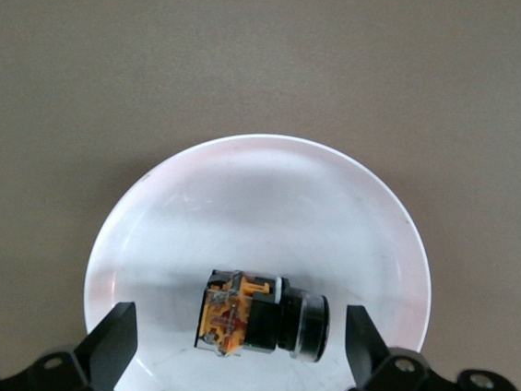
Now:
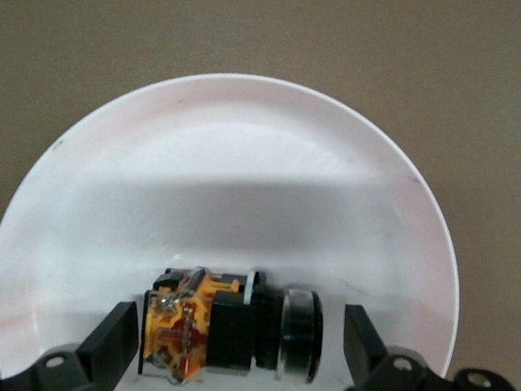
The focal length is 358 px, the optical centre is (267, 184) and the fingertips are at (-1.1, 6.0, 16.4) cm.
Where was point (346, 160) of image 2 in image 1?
[355, 200]
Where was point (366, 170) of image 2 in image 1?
[370, 208]
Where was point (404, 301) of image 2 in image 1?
[390, 302]
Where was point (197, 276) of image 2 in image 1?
[237, 277]
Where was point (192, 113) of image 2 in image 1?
[242, 155]
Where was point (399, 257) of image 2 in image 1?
[388, 271]
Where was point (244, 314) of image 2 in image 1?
[274, 310]
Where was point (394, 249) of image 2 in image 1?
[385, 265]
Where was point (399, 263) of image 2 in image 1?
[388, 275]
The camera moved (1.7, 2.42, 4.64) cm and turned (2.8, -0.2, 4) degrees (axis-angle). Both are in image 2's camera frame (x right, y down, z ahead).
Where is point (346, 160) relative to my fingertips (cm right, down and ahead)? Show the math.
Same point in image 1: (355, 200)
Lens distortion: small
Corrected for the turn = (355, 200) rotated by (-2.8, 0.2, -4) degrees = (358, 211)
Shift in y = 211 - 160 = 51 px
Pixels from centre = 211 - 184 = 27 px
Depth = (focal length * move down - pixels from centre * move ahead) / shift = (358 * 2.42 - 27 * 4.64) / 51 = (866.36 - 125.28) / 51 = 741.08 / 51 = 14.5 cm
Right of the camera = (x - centre x) * depth / focal length = (346 - 267) * 14.5 / 358 = 3.2 cm
Down from the camera = (y - centre y) * depth / focal length = (160 - 184) * 14.5 / 358 = -1.0 cm
Offset = (right, down, depth) - fingertips = (3.2, -1.0, 14.5) - (-1.1, 6.0, 16.4) = (4.3, -7.0, -1.9) cm
Between the fingers? no
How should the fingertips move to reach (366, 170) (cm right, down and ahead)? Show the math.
Same point in image 1: (370, 208)
Lens distortion: small
Corrected for the turn = (370, 208) rotated by (-2.8, 0.2, -4) degrees = (374, 218)
Shift in y = 218 - 170 = 48 px
Pixels from centre = 218 - 184 = 34 px
Depth = (focal length * move down - pixels from centre * move ahead) / shift = (358 * 2.42 - 34 * 4.64) / 48 = (866.36 - 157.76) / 48 = 708.6 / 48 = 14.8 cm
Right of the camera = (x - centre x) * depth / focal length = (366 - 267) * 14.8 / 358 = 4.1 cm
Down from the camera = (y - centre y) * depth / focal length = (170 - 184) * 14.8 / 358 = -0.6 cm
Offset = (right, down, depth) - fingertips = (4.1, -0.6, 14.8) - (-1.1, 6.0, 16.4) = (5.2, -6.6, -1.6) cm
Between the fingers? no
